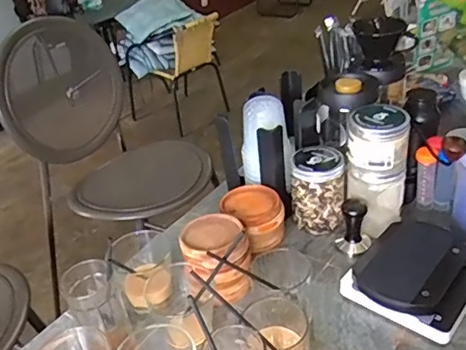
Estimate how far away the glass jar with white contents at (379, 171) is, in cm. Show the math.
Endpoints: (379, 103), (375, 238)
Actual size: about 22.3 cm
Apparent size = sqrt((379 - 375)^2 + (238 - 103)^2) = 135 px
Focal length: about 490 px
Distance = focal length * actual size / apparent size = 490 * 22.3 / 135 = 80.9 cm
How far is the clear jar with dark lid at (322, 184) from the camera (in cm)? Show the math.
Endpoints: (319, 145), (319, 234)
Actual size: about 15.7 cm
Apparent size = 234 - 145 = 89 px
Distance = focal length * actual size / apparent size = 490 * 15.7 / 89 = 86.4 cm
